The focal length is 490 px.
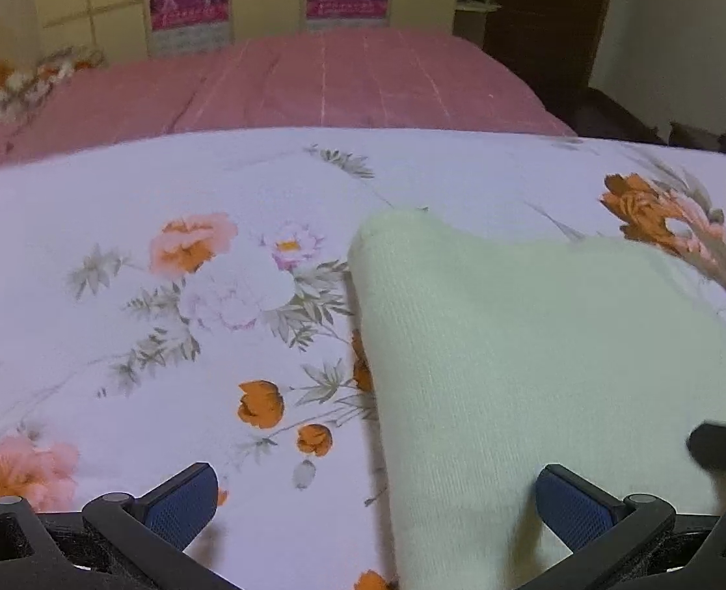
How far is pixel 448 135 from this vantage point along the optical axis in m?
0.41

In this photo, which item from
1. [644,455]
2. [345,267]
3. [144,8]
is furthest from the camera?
[144,8]

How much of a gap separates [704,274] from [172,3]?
2415mm

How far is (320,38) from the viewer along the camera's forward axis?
5.518 feet

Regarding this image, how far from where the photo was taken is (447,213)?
0.32 meters

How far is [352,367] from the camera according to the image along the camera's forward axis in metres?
0.23

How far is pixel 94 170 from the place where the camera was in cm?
35.6

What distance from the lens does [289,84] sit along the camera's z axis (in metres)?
1.24

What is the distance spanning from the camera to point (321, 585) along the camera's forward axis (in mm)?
156

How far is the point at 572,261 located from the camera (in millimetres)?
279

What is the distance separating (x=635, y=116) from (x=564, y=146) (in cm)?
314.6

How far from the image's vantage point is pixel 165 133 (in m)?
1.09

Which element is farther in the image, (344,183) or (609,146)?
(609,146)

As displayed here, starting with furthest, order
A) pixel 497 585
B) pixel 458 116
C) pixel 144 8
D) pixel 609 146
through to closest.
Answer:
pixel 144 8, pixel 458 116, pixel 609 146, pixel 497 585

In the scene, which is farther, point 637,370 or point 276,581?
point 637,370

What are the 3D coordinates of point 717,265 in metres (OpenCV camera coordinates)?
(0.271, -0.032, 0.308)

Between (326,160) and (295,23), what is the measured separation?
7.103 ft

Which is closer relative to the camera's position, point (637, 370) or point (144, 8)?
point (637, 370)

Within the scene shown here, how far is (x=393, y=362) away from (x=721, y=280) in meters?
0.27

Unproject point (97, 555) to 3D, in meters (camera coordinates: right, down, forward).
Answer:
(-0.054, 0.049, 0.077)

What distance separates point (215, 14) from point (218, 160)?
2146mm

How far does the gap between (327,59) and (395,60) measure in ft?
0.69

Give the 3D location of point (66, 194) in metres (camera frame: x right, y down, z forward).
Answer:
(-0.232, -0.086, 0.332)
